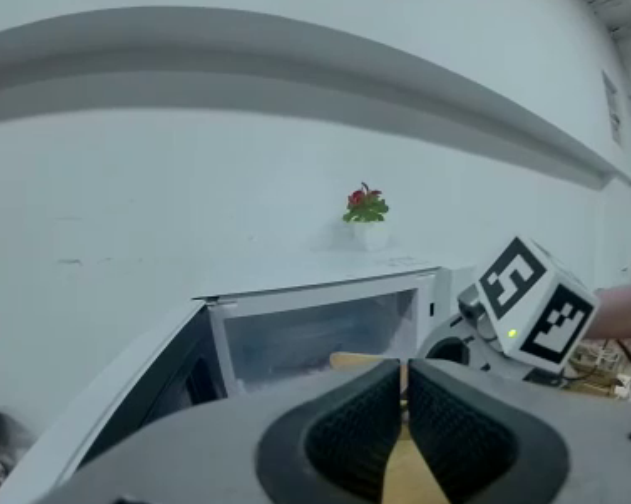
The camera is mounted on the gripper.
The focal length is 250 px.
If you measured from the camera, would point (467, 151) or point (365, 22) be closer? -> Point (365, 22).
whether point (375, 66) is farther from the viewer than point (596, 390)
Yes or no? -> No.
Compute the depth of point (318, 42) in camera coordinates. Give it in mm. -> Around 492 millimetres.
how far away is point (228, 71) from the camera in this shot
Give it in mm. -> Around 559 millimetres.
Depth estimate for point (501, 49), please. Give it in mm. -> Around 545 millimetres.
